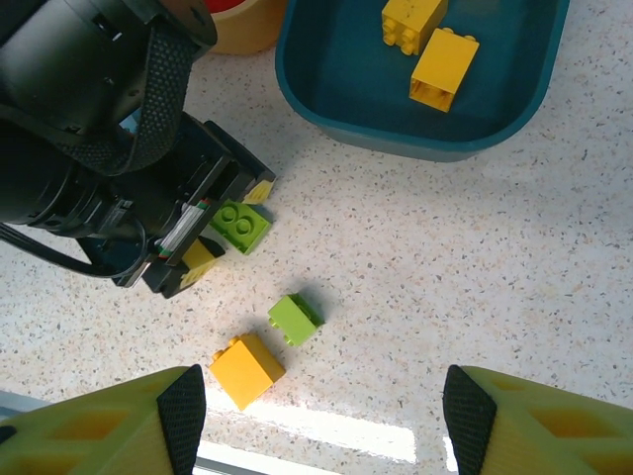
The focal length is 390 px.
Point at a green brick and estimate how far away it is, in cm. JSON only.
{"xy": [242, 227], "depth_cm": 29.9}
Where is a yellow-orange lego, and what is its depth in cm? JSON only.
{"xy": [244, 368], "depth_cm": 26.6}
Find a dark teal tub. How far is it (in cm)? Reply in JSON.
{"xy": [343, 79], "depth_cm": 30.3}
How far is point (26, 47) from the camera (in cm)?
10.8
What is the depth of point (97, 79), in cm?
11.8
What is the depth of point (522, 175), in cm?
27.5
